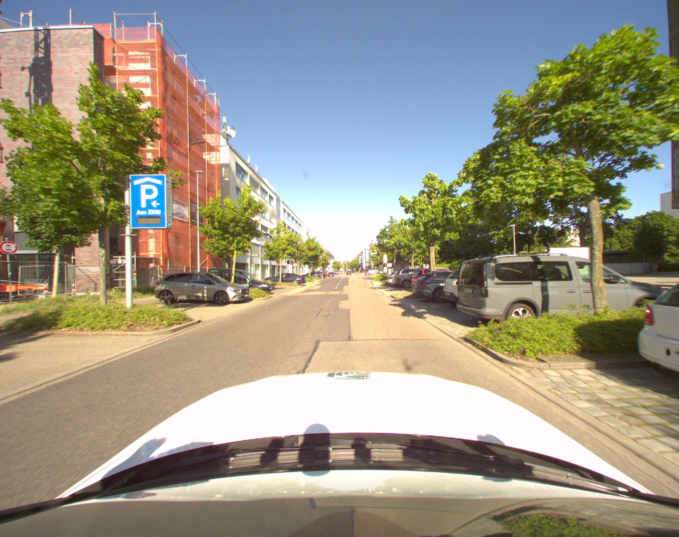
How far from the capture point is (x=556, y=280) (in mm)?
6247

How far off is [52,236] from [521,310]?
16.5 meters

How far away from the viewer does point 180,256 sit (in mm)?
24272

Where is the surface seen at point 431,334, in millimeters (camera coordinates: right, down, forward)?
(2208, 1556, 6305)

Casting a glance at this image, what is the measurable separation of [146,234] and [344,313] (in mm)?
19605

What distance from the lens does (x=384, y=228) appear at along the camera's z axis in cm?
3749

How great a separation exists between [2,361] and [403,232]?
2684 cm

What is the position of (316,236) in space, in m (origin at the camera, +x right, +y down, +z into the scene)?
(-4.46, -6.10, 51.71)

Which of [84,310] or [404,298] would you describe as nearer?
[84,310]

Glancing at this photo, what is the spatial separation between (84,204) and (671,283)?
38.0 ft

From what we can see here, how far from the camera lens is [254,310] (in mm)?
10810

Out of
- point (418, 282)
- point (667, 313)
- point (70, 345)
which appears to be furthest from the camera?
point (418, 282)

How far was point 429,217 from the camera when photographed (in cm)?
1334

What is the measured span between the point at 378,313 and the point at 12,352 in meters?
8.88

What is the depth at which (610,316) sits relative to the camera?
488cm

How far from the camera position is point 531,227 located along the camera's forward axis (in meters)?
27.7

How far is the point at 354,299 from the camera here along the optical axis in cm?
1396

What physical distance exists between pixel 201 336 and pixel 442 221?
1226cm

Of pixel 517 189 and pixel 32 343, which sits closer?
pixel 517 189

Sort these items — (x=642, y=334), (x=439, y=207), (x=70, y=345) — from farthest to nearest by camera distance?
(x=439, y=207), (x=70, y=345), (x=642, y=334)

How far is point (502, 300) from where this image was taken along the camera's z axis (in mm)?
6270

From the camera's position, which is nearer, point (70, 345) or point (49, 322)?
point (70, 345)

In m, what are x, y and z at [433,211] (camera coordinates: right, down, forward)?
(4.86, -2.88, 13.65)
